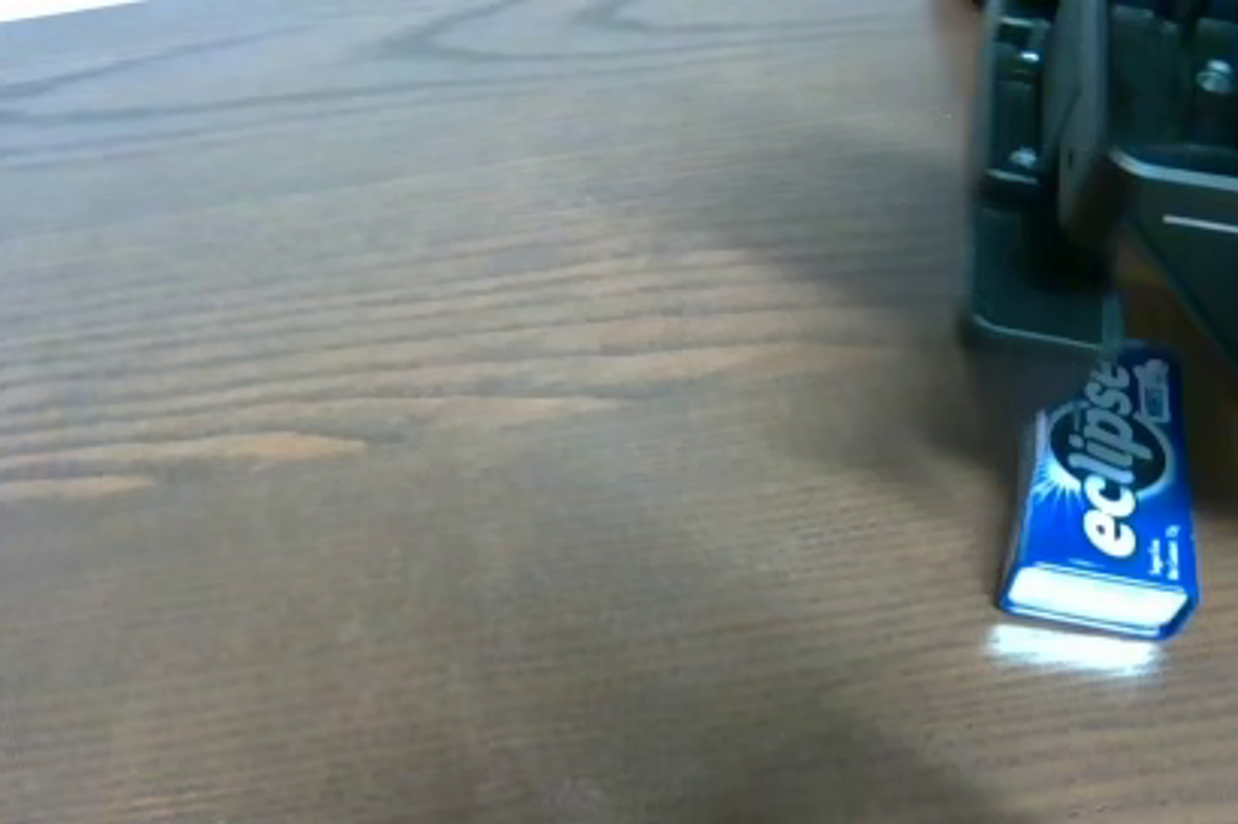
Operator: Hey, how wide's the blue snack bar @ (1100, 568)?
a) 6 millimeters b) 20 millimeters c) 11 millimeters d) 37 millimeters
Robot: d
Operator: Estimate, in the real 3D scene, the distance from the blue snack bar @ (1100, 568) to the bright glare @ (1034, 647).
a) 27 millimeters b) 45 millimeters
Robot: a
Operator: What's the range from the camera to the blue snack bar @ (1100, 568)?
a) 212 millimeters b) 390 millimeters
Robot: a
